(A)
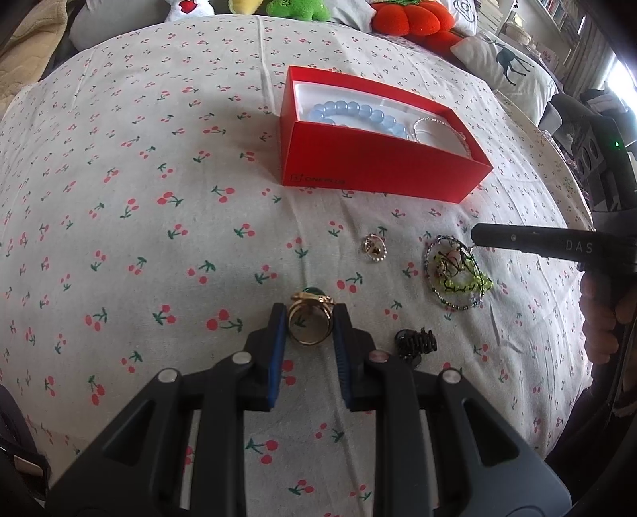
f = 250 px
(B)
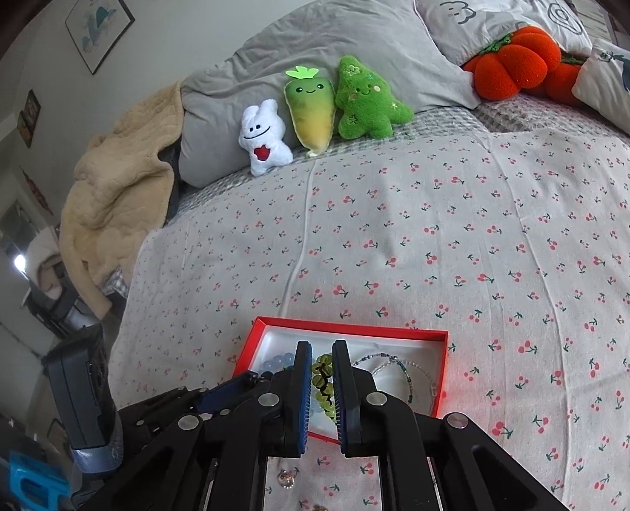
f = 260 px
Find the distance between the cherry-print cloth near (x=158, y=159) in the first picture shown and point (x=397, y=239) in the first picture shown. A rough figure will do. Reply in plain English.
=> I get 19 cm.
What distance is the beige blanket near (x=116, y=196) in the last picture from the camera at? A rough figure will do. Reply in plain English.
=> Somewhere near 73 cm.
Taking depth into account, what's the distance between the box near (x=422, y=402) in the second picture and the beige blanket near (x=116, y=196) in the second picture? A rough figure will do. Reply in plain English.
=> Roughly 104 cm.
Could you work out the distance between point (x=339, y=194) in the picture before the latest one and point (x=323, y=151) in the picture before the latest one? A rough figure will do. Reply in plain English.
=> About 4 cm apart.
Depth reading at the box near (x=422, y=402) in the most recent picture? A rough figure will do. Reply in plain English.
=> The camera is 15 cm from the box near (x=422, y=402) in the most recent picture.
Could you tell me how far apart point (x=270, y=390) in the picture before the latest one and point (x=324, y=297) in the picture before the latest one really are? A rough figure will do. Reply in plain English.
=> 6 cm
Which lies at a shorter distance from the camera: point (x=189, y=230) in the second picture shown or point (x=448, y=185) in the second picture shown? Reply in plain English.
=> Looks like point (x=448, y=185) in the second picture shown.
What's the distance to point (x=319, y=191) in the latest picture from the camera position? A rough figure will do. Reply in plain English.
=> Approximately 40 cm.
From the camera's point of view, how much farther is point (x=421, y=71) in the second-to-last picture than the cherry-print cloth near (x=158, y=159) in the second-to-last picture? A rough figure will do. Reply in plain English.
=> by 20 cm
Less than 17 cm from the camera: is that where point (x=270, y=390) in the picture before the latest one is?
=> Yes
